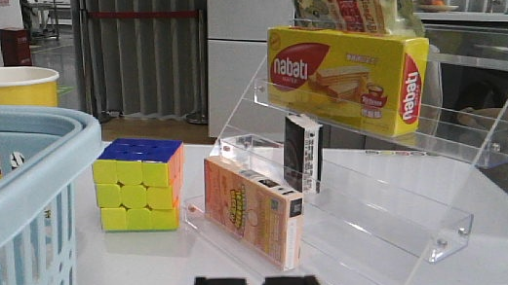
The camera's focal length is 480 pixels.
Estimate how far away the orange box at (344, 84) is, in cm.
49.1
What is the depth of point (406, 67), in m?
0.45
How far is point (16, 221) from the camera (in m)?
0.22
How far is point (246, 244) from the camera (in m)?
0.55
